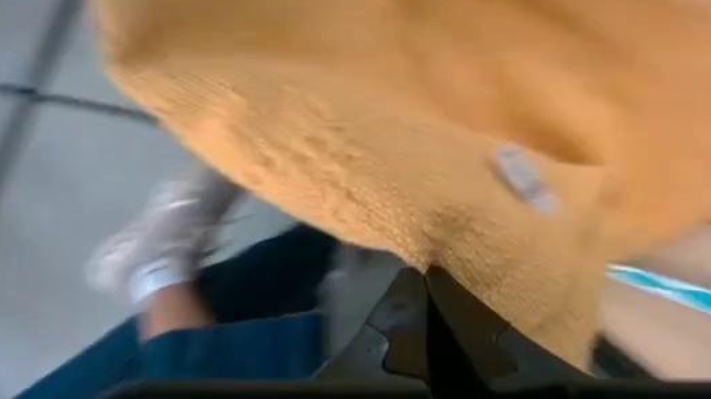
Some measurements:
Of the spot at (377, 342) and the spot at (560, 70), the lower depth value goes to the spot at (377, 342).
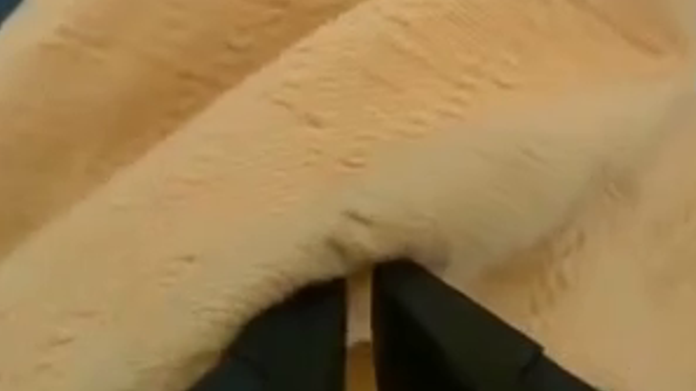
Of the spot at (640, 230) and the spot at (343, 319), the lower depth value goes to the spot at (343, 319).
